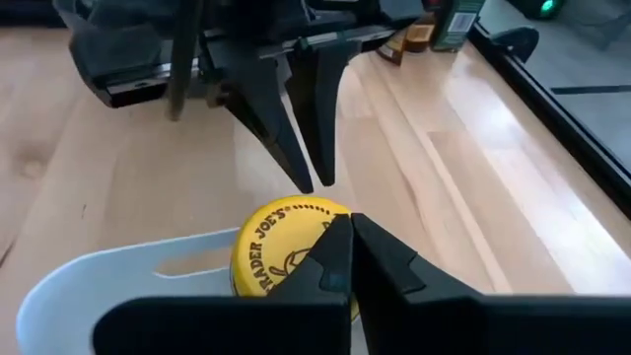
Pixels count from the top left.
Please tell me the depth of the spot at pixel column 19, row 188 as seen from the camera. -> 22.4 centimeters
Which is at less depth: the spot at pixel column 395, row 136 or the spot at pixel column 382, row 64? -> the spot at pixel column 395, row 136
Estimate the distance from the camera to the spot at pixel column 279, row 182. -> 25.4 centimeters
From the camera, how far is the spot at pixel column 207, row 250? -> 21.0 centimeters
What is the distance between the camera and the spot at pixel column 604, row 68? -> 219.8 centimeters
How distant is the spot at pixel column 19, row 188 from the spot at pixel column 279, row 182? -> 18.4 centimeters
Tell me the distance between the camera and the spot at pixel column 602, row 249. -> 25.0 centimeters
